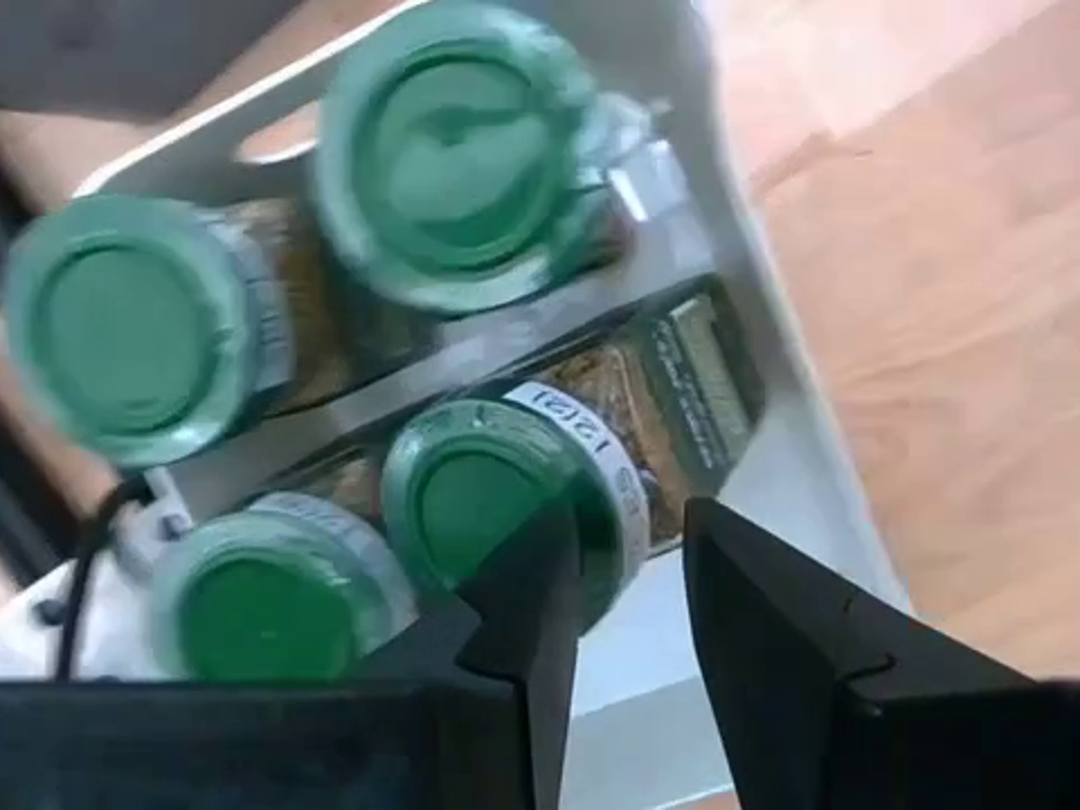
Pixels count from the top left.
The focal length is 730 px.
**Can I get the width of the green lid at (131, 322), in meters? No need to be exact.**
0.04 meters

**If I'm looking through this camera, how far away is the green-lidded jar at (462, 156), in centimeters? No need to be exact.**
10 centimeters

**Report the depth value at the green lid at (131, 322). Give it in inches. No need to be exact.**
4 inches

